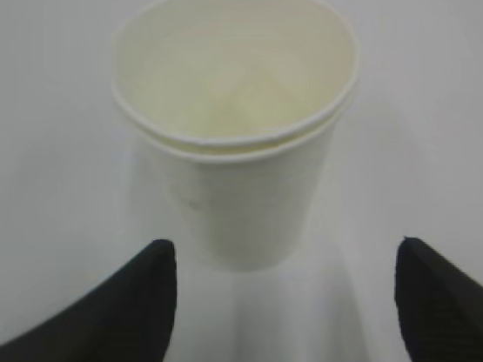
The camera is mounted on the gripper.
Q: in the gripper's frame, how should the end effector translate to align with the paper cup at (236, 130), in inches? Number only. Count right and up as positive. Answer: [-0.8, 0.8]
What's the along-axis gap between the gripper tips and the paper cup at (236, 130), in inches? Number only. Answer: 2.7
